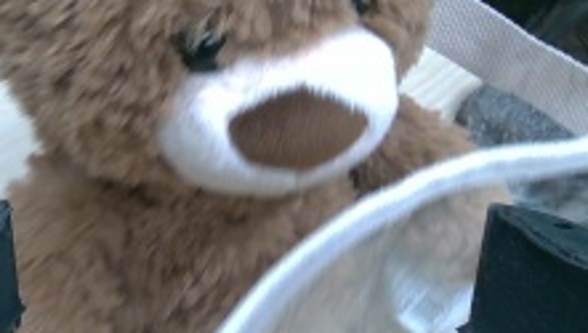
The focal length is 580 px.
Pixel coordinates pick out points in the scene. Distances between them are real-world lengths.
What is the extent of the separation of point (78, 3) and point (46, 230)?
0.315ft

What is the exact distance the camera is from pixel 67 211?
21.3 cm

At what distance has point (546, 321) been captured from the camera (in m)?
0.09

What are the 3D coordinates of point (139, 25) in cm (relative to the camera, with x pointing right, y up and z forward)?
(-4.3, 3.9, 15.8)

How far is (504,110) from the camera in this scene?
1.393 feet

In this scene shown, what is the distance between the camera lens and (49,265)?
205 millimetres

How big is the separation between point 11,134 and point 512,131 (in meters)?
0.33

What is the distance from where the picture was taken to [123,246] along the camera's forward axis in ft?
0.71

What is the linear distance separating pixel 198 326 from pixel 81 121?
0.10 m

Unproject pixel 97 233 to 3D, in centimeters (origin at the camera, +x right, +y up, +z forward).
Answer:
(-7.6, -2.6, 21.3)

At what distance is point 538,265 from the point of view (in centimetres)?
8.7

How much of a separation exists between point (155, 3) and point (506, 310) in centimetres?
11.6

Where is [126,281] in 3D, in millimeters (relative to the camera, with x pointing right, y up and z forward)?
(-66, -45, 217)

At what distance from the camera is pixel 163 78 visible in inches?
6.57

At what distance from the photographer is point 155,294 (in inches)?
8.62

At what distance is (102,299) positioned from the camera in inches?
8.29

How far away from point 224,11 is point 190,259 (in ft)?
0.32
